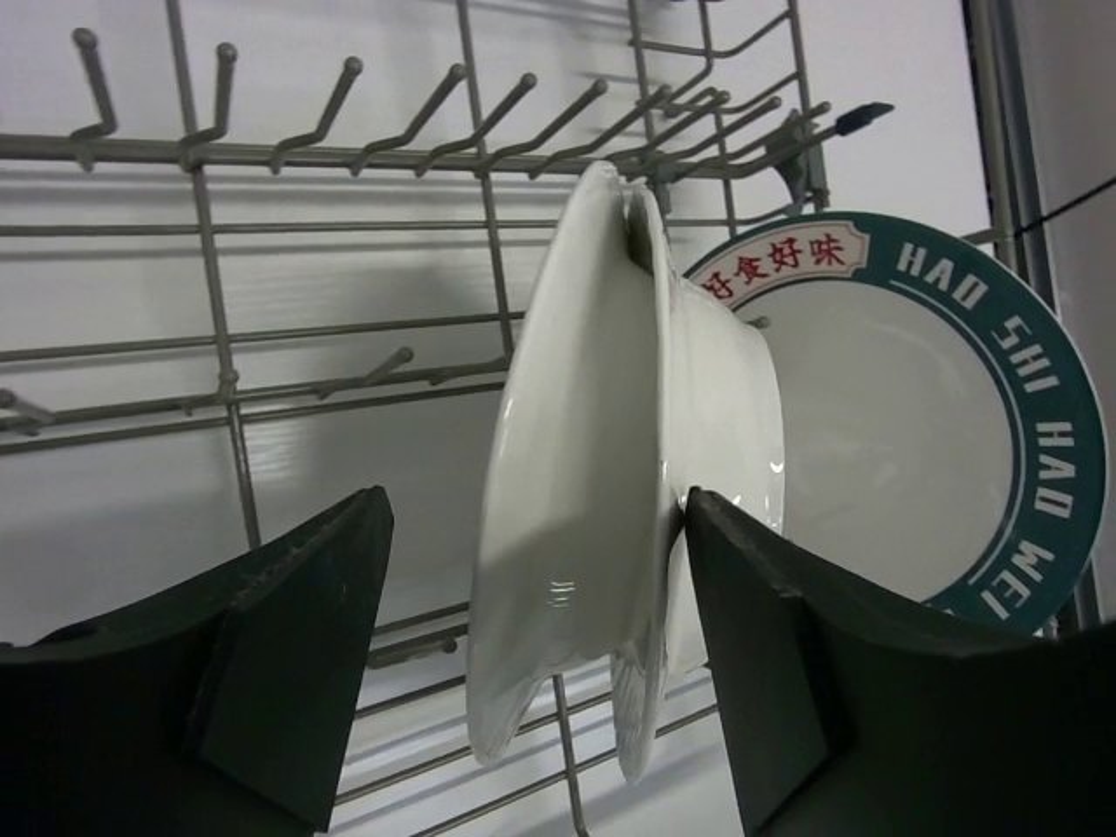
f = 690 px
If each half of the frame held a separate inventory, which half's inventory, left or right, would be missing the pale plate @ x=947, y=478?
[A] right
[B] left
B
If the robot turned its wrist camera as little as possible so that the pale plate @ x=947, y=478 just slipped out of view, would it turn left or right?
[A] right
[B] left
B
